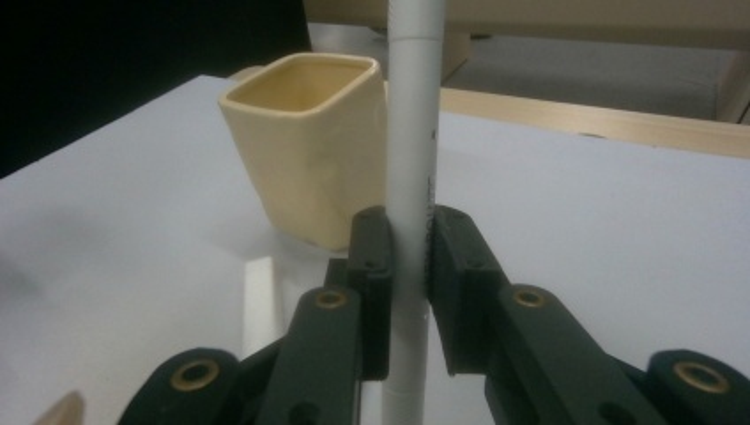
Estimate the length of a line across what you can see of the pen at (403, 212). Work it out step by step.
Real size ≈ 1.1 cm
Edges: (386, 212), (430, 212)
Apparent size = 430 - 386 = 44 px
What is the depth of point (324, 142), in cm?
21.4
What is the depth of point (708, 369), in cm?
5.5
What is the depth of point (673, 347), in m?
0.20
